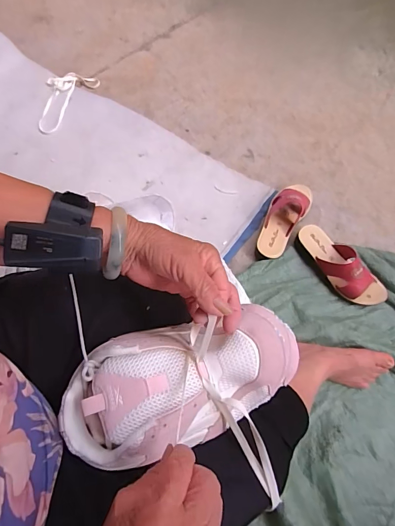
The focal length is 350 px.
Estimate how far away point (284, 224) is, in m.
0.812
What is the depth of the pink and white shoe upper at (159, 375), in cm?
36.1
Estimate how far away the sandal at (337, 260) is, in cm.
78.9
